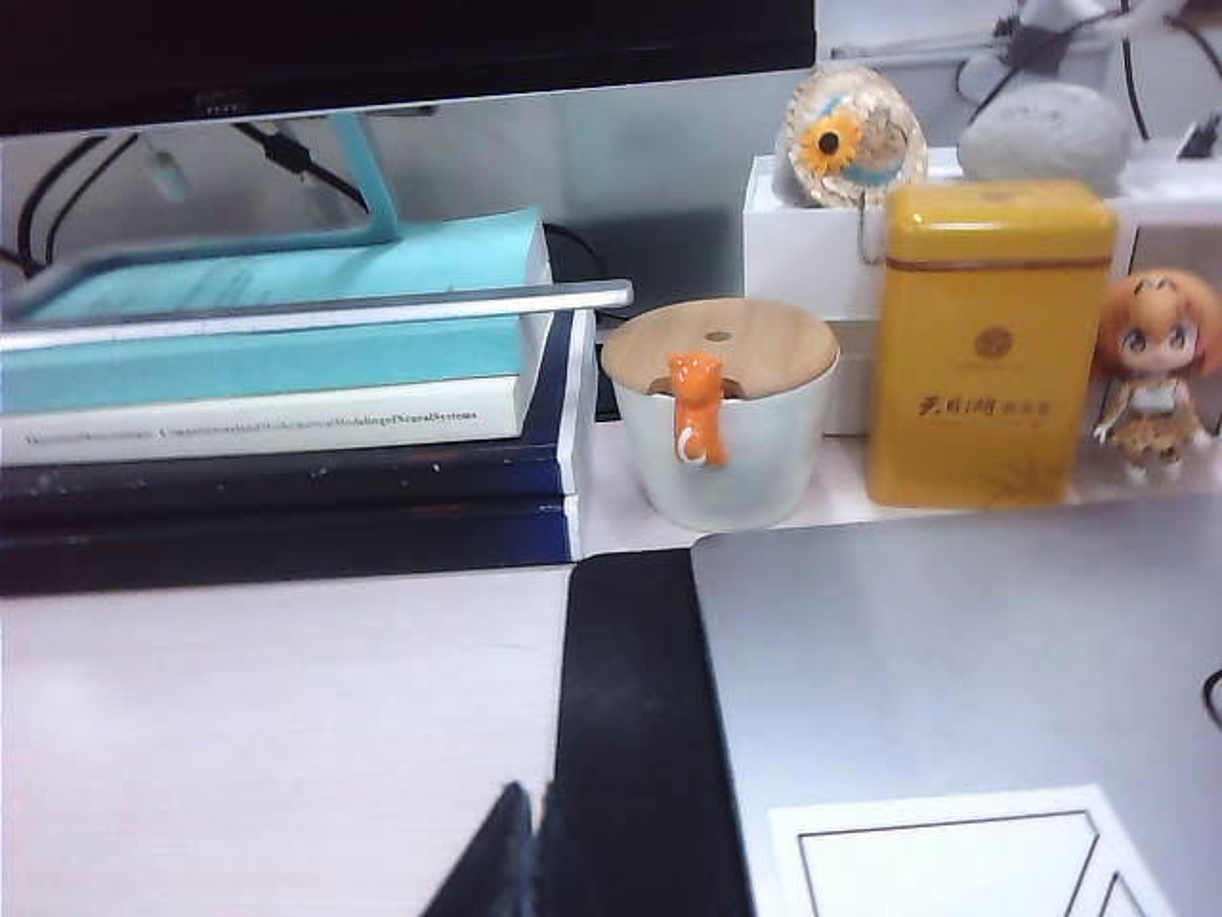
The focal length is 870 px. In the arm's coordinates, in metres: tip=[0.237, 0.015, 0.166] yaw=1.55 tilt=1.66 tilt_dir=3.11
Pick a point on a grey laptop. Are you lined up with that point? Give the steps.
Grey laptop: at (955, 671)
Going straight down, the gripper lands: below the picture
Offset right in the picture: about 0.104 m
Offset up in the picture: about 0.154 m
Picture right, in the arm's axes = (cos(yaw), sin(yaw)) = (cos(1.55), sin(1.55)) = (0.021, 1.000)
Picture up, in the arm's axes = (-sin(yaw), cos(yaw)) = (-1.000, 0.021)
Move = offset right * picture right + offset up * picture up = 0.104 * (0.021, 1.000) + 0.154 * (-1.000, 0.021) = (-0.152, 0.107) m
Goal = tip + move = (0.237, 0.015) + (-0.152, 0.107) = (0.085, 0.122) m
Distance to move = sqrt((-0.152)^2 + 0.107^2) = 0.186 m
Lined up (within 0.02 m)? 0.186 >= 0.02, so no
